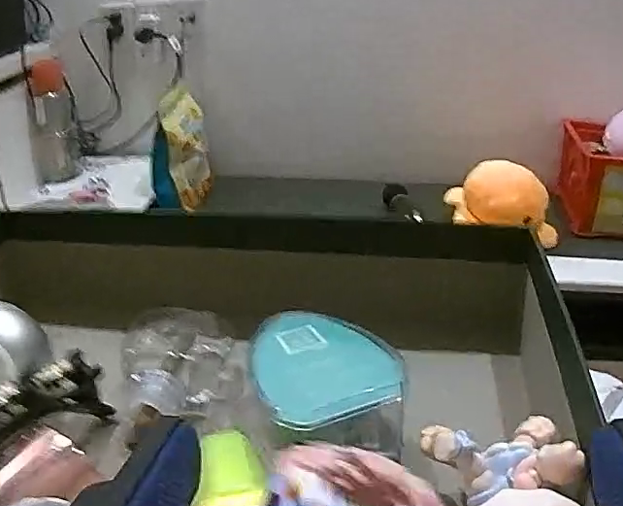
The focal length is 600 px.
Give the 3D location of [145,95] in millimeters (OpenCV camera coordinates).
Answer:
(-365, -337, 1232)

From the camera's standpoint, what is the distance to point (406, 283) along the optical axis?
0.893 ft

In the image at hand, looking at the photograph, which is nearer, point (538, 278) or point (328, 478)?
point (328, 478)

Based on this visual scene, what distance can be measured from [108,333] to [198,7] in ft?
3.336

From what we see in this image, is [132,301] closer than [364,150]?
Yes

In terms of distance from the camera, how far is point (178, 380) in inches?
9.18

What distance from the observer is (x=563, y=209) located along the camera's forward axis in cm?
108.9

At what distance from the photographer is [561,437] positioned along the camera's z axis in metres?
0.183

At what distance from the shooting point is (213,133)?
1.260 meters

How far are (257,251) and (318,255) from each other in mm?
29

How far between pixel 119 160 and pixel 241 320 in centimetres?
108.3

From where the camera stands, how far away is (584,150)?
971mm

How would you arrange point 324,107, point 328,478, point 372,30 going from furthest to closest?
point 324,107
point 372,30
point 328,478

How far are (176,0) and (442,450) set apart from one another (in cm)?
116.2

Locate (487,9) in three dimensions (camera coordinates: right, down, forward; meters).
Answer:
(0.327, -0.473, 1.049)

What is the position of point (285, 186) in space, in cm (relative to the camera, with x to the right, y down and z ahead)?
(-5.4, -13.5, 122.9)

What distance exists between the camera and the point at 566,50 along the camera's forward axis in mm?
1056

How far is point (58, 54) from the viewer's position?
1219 mm

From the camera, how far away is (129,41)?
1.180m

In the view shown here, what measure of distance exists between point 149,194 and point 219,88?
0.874 feet

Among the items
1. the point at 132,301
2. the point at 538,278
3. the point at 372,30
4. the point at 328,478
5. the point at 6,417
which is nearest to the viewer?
the point at 328,478

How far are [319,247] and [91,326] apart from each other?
126 mm
